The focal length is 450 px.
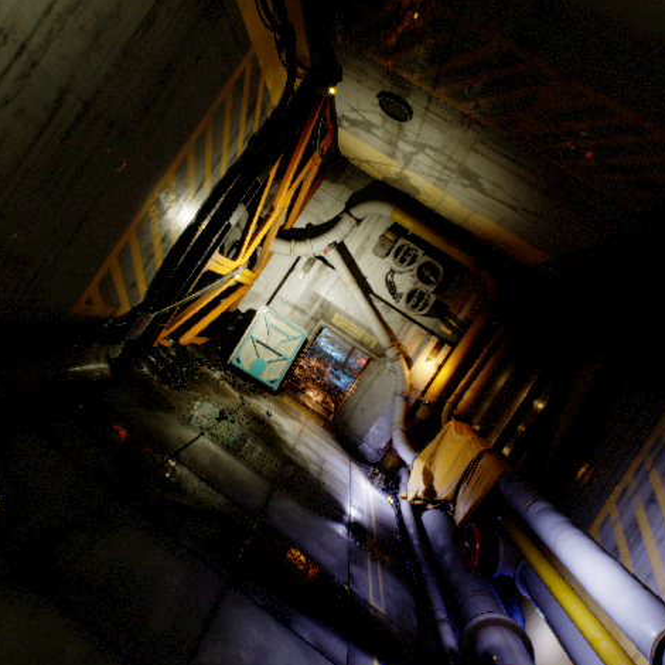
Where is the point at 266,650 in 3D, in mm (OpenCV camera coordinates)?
(-631, 2931, 4517)

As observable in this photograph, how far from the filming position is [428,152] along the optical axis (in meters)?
9.95

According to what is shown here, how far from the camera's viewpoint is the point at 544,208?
932 cm

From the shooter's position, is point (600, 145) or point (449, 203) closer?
point (600, 145)

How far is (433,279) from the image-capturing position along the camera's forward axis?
13.3m

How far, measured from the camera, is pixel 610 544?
23.6 feet

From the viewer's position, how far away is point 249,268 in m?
14.0

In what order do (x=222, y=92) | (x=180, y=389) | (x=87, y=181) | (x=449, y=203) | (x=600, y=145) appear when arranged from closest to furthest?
1. (x=87, y=181)
2. (x=222, y=92)
3. (x=600, y=145)
4. (x=180, y=389)
5. (x=449, y=203)

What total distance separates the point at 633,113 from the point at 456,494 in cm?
762

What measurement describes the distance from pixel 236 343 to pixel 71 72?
10.6 metres

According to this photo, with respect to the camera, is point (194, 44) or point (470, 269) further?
point (470, 269)

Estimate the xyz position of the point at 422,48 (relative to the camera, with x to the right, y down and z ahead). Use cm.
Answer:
(140, -445, 674)

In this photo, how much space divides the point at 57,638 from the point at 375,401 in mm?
10867

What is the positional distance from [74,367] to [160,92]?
422cm

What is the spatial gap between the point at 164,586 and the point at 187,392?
5092 millimetres

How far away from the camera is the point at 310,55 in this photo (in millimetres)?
7538

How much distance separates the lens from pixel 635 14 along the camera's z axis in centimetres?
442

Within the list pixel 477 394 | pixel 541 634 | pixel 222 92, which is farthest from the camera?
pixel 477 394

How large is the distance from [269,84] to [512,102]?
12.5 feet

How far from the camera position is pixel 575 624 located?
5481 mm

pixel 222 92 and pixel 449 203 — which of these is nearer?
pixel 222 92

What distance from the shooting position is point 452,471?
1049 centimetres

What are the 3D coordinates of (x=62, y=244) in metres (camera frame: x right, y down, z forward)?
(-3.09, -1.03, 4.95)
